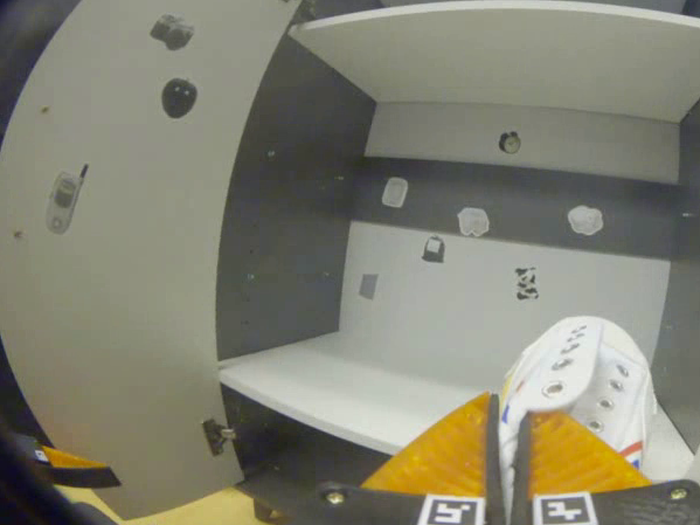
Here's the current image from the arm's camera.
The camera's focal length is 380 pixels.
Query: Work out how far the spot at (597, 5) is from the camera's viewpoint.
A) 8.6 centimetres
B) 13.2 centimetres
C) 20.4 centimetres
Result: C)
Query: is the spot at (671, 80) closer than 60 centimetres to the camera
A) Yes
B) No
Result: A)
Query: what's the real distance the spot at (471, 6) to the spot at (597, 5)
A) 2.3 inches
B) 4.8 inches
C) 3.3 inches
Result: B)
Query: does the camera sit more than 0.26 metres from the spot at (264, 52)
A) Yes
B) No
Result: A)
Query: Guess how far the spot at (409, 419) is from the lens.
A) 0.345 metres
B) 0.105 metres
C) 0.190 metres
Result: A)
